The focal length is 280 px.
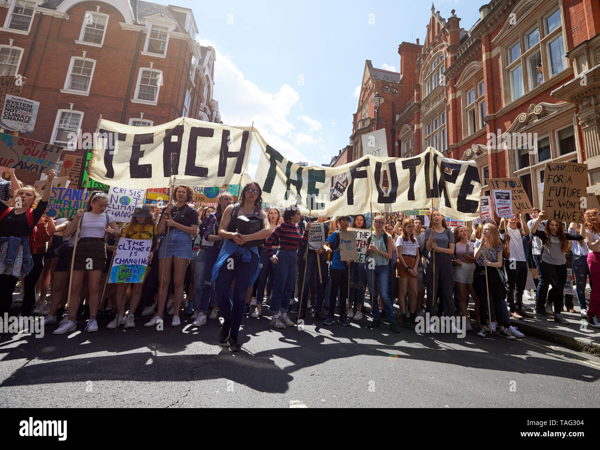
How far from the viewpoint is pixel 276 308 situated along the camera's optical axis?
17.3ft

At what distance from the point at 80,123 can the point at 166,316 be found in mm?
19418

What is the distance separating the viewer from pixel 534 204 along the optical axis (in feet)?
38.5

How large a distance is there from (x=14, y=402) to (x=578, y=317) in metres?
9.24

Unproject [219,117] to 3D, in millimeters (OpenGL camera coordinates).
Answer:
(-9832, 13138, -34475)

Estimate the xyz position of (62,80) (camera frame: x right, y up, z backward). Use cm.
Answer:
(-1567, 956, -1870)

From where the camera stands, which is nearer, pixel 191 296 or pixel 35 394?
pixel 35 394

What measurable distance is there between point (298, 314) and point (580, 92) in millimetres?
12155

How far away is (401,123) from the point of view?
2450 cm

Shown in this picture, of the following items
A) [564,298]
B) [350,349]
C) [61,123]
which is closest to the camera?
[350,349]

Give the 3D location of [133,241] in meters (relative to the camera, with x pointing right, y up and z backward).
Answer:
(-2.74, -0.28, -4.64)

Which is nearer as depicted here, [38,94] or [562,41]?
[562,41]

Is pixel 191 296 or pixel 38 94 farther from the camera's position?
pixel 38 94

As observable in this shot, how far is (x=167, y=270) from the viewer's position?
4.72 metres

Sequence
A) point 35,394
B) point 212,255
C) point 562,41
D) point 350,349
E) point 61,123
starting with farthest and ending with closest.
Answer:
point 61,123
point 562,41
point 212,255
point 350,349
point 35,394

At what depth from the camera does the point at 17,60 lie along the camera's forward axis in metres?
18.6

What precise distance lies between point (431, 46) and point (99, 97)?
77.3 ft

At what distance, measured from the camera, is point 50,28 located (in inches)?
756

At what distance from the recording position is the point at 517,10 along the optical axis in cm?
1297

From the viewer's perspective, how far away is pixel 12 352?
3309mm

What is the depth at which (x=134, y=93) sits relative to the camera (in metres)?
19.3

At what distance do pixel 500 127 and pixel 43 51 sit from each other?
28.2 metres

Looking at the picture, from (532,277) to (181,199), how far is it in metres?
8.49
